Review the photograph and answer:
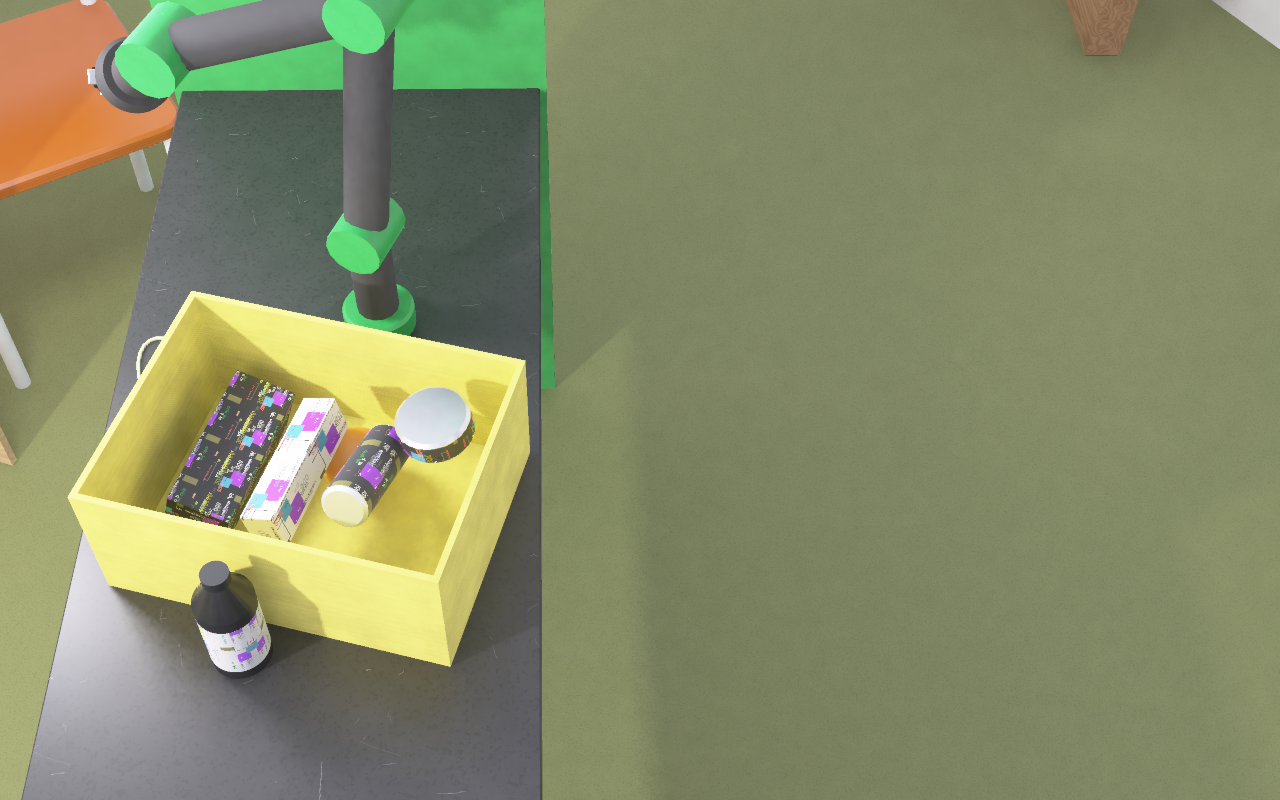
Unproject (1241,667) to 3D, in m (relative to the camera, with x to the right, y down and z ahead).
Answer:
(0.982, 0.437, 2.448)

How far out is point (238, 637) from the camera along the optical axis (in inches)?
60.79

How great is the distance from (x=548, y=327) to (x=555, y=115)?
2.575 ft

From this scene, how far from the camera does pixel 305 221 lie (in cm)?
204.0

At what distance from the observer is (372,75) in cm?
156.9

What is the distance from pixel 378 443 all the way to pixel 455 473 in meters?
0.157

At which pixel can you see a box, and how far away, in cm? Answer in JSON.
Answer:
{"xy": [295, 470], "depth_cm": 161.8}

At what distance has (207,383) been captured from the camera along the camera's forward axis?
1.804 m

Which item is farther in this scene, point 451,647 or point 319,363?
point 319,363

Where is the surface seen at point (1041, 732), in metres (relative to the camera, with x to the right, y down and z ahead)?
(0.633, 0.524, 2.365)

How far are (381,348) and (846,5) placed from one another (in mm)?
2163

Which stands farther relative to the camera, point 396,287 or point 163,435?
point 396,287

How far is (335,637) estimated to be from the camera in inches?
64.38

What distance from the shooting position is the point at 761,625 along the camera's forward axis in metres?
2.473

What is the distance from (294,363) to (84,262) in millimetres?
1377

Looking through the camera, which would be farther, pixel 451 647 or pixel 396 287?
pixel 396 287

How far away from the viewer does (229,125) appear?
215.8cm

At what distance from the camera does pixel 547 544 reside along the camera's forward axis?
2562 mm
